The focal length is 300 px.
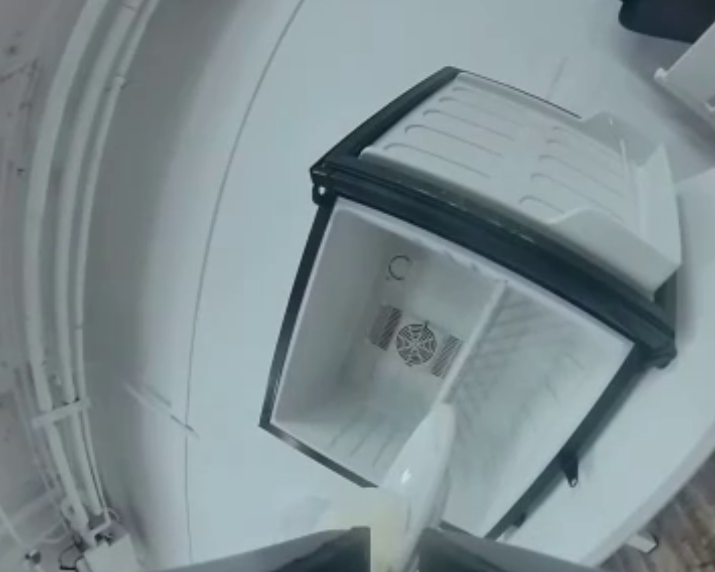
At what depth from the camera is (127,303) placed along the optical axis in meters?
1.628

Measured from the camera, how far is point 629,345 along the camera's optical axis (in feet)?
0.884

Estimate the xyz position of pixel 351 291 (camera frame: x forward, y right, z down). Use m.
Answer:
(0.533, -0.011, 0.008)

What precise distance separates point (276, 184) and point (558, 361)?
3.792 feet

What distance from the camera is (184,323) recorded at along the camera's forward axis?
4.806ft

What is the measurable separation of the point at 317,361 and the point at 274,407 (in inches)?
4.44

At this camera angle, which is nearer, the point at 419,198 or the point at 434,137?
the point at 419,198

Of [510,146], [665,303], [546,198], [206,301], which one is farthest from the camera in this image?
[206,301]

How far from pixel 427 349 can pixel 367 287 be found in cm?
16.8

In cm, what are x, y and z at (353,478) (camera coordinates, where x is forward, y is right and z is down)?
(41.3, -1.3, 30.0)

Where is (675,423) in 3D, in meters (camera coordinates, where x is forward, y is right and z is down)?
(0.182, 0.317, 0.113)

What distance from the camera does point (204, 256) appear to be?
4.536ft

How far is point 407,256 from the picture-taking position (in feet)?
1.903

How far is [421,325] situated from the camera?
0.568 metres

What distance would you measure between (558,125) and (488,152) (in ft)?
0.602

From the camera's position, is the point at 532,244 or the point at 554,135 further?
the point at 554,135

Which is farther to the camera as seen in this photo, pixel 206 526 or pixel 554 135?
pixel 206 526

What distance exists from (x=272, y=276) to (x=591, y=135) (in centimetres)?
111.7

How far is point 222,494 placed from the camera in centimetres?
150.0

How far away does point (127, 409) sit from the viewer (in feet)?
5.857

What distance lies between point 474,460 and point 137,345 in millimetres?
1930

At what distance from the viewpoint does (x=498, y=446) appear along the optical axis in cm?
48.8

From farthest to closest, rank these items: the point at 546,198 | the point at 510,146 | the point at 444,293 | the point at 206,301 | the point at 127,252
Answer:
the point at 127,252 > the point at 206,301 > the point at 444,293 > the point at 510,146 > the point at 546,198
